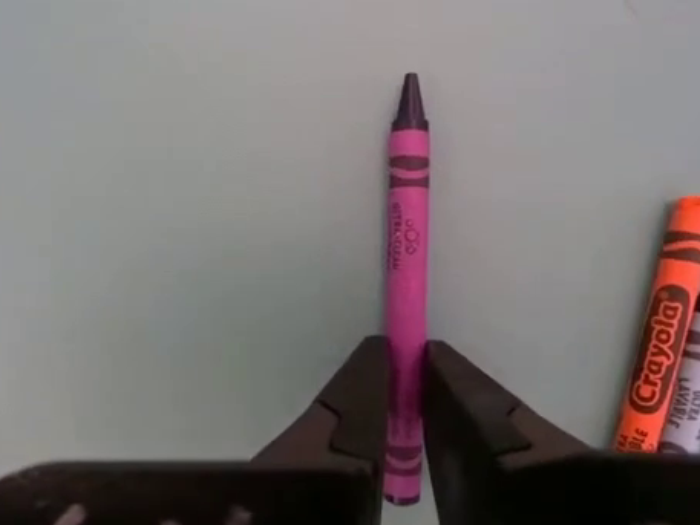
Operator: If this photo were rotated 180 degrees, would the orange crayon at pixel 664,345 end up left of centre?
Robot: Yes
Operator: To close the horizontal gap between the orange crayon at pixel 664,345 and the gripper by moving only the orange crayon at pixel 664,345, should it be shifted right or left?
Robot: Left
Operator: Which of the purple-pink crayon at pixel 408,244 or the orange crayon at pixel 664,345 survives longer if the picture is cropped downward from its top?
Robot: The orange crayon
